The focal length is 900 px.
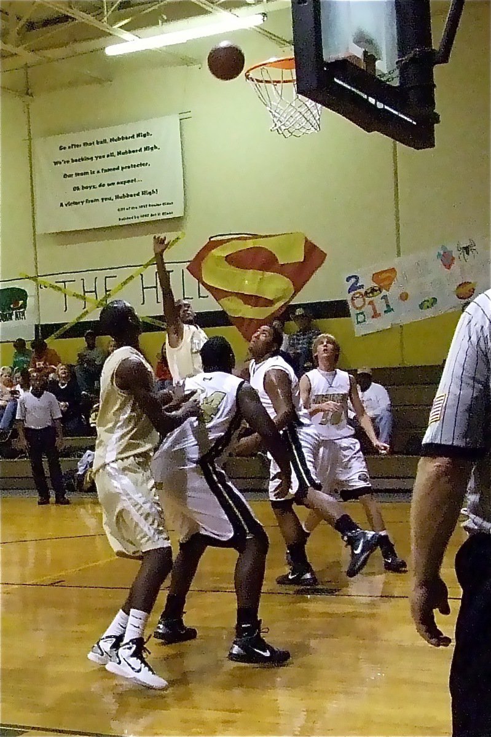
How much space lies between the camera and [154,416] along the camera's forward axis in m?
4.18

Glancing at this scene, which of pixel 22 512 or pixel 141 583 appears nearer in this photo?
pixel 141 583

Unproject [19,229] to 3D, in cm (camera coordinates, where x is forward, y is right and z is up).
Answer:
(1627, -406, 251)

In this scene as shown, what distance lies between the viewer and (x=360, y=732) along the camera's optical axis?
346 centimetres

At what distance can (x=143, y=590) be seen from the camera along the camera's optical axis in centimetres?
418

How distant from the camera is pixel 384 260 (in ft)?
44.2

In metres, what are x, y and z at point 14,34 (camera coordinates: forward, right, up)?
(15.16, -3.88, 5.60)

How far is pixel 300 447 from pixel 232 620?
1339 mm

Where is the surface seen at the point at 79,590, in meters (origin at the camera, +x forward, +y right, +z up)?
(6.33, -1.16, -1.56)

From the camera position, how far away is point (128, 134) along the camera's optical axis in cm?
1523

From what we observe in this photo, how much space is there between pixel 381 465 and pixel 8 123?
380 inches

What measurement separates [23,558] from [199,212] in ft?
27.2

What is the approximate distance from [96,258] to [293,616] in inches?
440

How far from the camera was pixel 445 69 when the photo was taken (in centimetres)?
1308

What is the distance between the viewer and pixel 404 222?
13367 millimetres

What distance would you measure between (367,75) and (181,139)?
11606 mm

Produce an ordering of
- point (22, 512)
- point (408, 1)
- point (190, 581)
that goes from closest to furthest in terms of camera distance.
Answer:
point (408, 1)
point (190, 581)
point (22, 512)

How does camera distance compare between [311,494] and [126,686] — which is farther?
[311,494]

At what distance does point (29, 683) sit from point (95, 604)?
156 centimetres

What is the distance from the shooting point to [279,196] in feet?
46.5

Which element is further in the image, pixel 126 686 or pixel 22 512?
pixel 22 512

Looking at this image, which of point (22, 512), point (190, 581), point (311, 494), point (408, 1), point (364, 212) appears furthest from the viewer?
point (364, 212)

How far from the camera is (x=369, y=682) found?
4.05 meters
